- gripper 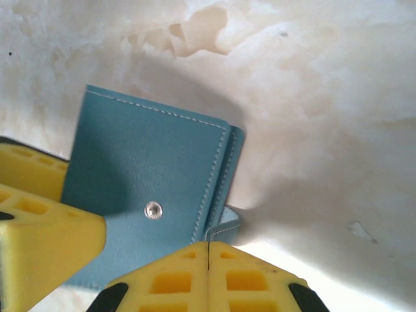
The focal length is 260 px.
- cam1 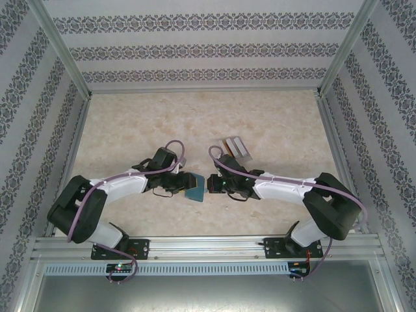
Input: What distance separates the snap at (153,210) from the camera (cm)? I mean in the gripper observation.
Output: 12.8
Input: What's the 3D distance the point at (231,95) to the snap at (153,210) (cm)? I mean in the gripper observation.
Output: 7.1
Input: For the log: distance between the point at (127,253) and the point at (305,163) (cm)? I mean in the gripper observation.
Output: 9.9
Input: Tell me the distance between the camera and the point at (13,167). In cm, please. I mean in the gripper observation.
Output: 12.6
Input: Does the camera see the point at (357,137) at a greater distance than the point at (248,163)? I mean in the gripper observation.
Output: nope
